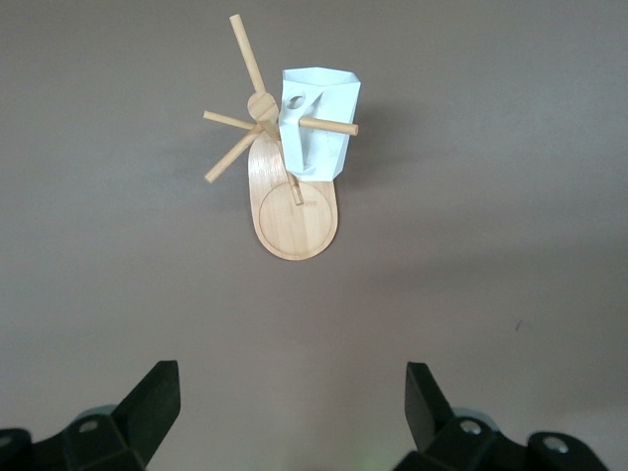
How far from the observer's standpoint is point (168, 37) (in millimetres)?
605

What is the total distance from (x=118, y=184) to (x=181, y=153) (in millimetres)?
117

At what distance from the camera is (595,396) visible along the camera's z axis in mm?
671

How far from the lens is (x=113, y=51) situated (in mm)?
607

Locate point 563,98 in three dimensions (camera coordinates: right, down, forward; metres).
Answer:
(0.400, -0.220, 0.612)

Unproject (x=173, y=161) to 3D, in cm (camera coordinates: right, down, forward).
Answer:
(-22.9, -12.1, 62.7)

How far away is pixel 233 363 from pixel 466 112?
0.57 meters

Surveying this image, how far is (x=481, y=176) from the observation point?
628mm

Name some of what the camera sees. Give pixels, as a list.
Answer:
- cup (321,135)

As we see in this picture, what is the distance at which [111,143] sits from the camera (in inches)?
24.57

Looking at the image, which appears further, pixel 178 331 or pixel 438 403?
pixel 178 331

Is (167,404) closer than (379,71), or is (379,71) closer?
(167,404)

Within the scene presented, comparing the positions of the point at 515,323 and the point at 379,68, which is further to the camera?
the point at 515,323

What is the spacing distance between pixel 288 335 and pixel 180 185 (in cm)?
31.0

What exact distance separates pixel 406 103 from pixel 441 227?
0.21m

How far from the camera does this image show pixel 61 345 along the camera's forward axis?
666 mm

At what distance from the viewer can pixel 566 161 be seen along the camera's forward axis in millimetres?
623

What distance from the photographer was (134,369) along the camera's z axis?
67.0 centimetres
